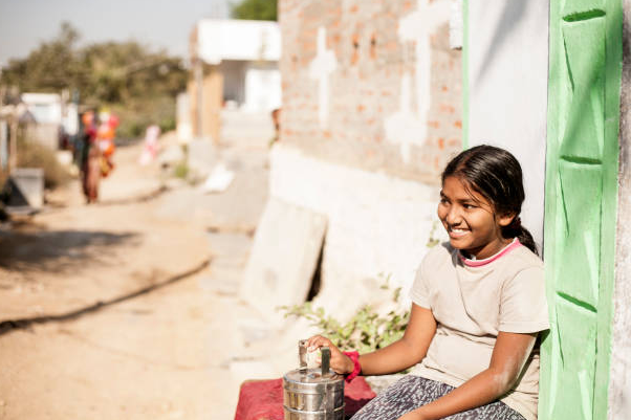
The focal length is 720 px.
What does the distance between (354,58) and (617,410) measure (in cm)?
449

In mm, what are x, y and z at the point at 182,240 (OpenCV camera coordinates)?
(-2033, 466, 11014)

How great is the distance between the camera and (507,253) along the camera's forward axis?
2417 mm

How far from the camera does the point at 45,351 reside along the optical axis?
5.45 metres

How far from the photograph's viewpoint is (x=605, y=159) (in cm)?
200

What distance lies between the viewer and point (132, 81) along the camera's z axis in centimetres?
4184

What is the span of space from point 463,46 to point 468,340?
1348mm

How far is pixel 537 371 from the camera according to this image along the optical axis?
2493 millimetres

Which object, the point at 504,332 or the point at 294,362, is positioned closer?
the point at 504,332

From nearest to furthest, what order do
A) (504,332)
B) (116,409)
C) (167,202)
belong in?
(504,332), (116,409), (167,202)

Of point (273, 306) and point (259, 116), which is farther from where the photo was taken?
point (259, 116)

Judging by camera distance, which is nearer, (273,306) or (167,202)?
(273,306)

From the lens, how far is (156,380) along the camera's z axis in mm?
5056

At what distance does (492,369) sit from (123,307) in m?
5.39

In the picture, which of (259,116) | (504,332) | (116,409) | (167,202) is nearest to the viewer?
(504,332)

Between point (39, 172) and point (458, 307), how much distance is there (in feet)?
45.2

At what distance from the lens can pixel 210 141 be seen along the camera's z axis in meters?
20.7

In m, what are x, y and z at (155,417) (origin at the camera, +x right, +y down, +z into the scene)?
(-0.98, 1.27, 4.40)

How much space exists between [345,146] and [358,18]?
3.57 ft

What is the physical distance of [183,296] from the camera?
24.8 feet

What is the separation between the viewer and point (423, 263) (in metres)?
2.68

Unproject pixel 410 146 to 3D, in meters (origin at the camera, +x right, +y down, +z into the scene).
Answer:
(0.67, -0.45, 5.11)

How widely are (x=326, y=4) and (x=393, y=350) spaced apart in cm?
461
